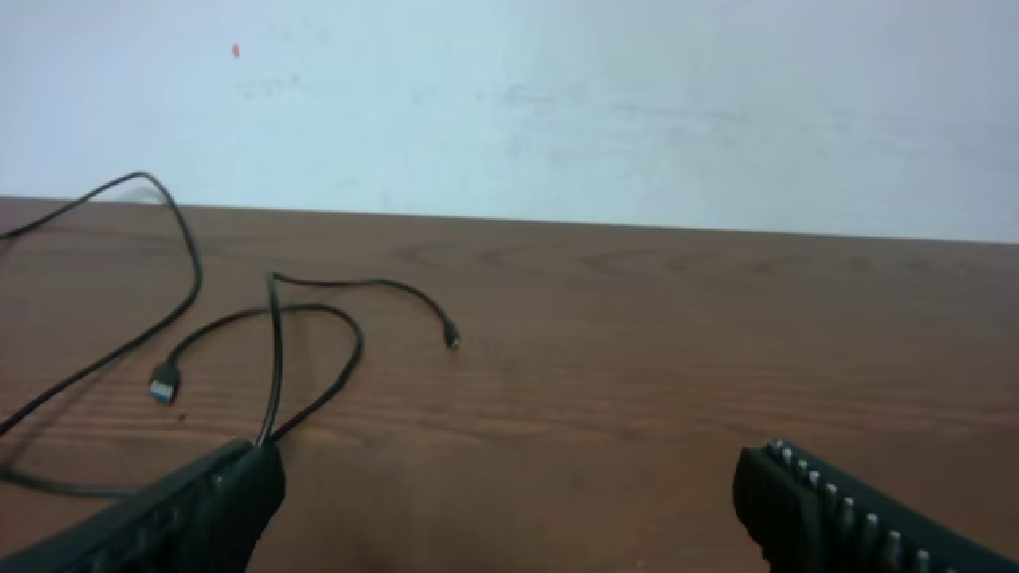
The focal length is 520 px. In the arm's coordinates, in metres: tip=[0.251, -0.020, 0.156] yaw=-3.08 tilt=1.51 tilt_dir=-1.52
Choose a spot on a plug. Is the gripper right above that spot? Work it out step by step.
Plug: at (164, 384)
Where the gripper would land: below the image
Error right in the image ≈ -0.205 m
Error up in the image ≈ 0.186 m
Image right, in the arm's axes = (cos(yaw), sin(yaw)) = (cos(-3.08), sin(-3.08)) = (-0.998, -0.062)
Image up, in the arm's axes = (-sin(yaw), cos(yaw)) = (0.062, -0.998)
Move = error right × image right + error up × image up = -0.205 × (-0.998, -0.062) + 0.186 × (0.062, -0.998) = (0.216, -0.173) m
New position = tip + move = (0.251, -0.020) + (0.216, -0.173) = (0.467, -0.193) m
Length of the move = √(0.216² + (-0.173)²) = 0.277 m
Lined up (within 0.02 m)? 0.277 ≥ 0.02, so no
